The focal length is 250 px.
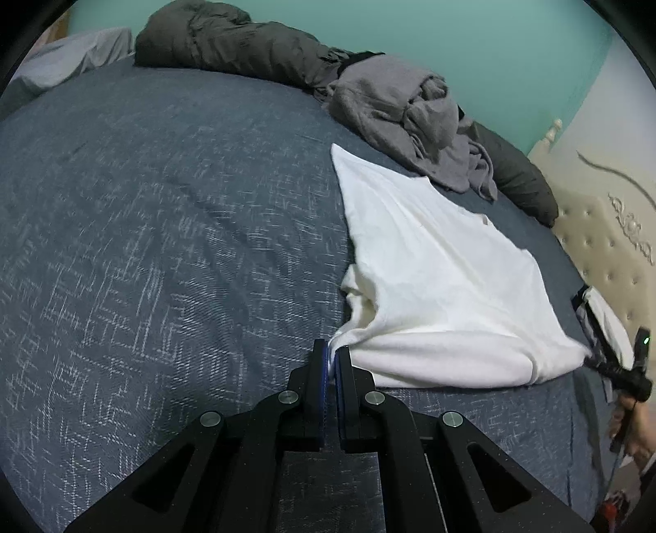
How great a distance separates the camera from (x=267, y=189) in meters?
0.21

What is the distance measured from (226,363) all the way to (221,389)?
14 mm

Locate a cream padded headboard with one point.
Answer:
[607, 230]

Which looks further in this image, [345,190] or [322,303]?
[345,190]

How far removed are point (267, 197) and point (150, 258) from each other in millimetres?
114

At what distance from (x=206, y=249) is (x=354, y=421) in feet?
0.43

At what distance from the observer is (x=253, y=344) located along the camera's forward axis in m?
0.13

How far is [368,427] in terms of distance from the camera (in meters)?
0.07

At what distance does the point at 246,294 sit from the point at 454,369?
0.489 feet

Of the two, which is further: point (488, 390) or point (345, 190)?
point (345, 190)

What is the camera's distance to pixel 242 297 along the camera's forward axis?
0.14 m

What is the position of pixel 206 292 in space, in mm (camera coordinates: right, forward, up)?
(-69, 131, -8)

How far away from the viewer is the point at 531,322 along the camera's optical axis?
28.4cm

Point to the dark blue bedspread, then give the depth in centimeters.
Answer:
(144,246), 12.8 centimeters

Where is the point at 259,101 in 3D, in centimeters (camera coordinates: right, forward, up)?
(-13.1, 37.6, 33.5)

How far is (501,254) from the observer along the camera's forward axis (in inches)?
14.46

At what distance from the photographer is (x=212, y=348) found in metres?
0.12

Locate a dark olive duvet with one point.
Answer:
[230,49]

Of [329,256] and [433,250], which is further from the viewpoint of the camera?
[433,250]

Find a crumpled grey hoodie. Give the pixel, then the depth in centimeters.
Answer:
(406, 119), 43.1 centimeters

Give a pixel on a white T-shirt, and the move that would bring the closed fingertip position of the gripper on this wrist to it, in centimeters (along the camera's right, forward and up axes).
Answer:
[435,279], offset (9.7, 8.5, 3.5)

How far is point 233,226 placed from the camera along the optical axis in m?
0.17
